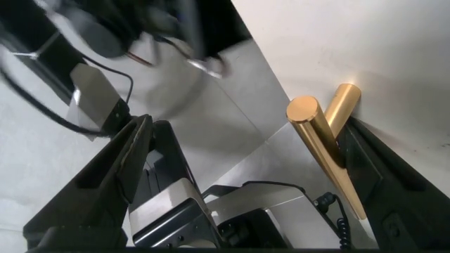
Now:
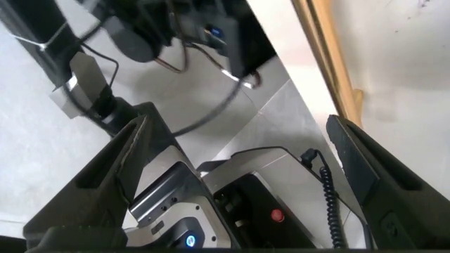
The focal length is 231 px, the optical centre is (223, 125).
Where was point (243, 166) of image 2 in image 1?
[255, 199]
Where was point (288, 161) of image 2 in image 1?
[303, 203]
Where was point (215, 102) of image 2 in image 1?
[233, 120]
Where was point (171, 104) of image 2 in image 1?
[188, 118]
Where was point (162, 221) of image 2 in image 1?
out of view
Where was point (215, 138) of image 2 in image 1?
[228, 154]
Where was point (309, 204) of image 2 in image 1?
out of view
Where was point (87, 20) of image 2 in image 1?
hidden
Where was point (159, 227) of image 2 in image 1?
out of view
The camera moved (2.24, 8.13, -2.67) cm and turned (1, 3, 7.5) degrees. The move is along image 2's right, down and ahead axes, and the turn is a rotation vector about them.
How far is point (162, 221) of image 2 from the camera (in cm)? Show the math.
Match in image 1: out of view, so can't triangulate
Depth by eye: about 40.8 cm
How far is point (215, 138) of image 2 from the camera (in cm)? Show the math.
Match in image 1: (228, 154)
Lens distortion: small
With the camera's turn undone = (228, 154) rotated by (-1, -3, -7.5) degrees = (220, 158)
Shift in y = 158 - 138 = 20 px
Pixels from centre = 158 - 125 = 33 px
Depth = (focal length * move down - pixels from centre * move ahead) / shift = (231 * 8.13 - 33 * (-2.67)) / 20 = (1878.03 - (-88.11)) / 20 = 1966.14 / 20 = 98.3 cm
